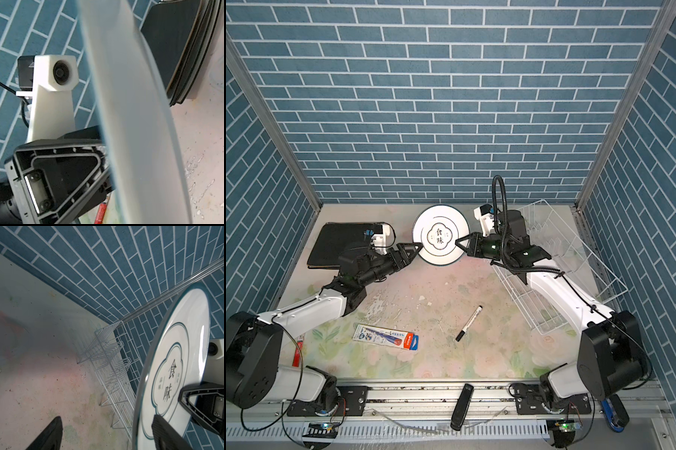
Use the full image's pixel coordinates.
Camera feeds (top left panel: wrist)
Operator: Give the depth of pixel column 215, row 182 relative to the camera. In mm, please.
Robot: 382
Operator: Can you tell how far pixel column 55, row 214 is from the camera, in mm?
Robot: 215
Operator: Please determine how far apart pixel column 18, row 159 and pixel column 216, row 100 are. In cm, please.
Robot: 32
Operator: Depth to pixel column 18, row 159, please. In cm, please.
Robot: 22
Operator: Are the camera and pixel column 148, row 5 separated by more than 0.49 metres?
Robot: Yes
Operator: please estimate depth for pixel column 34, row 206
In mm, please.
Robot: 215
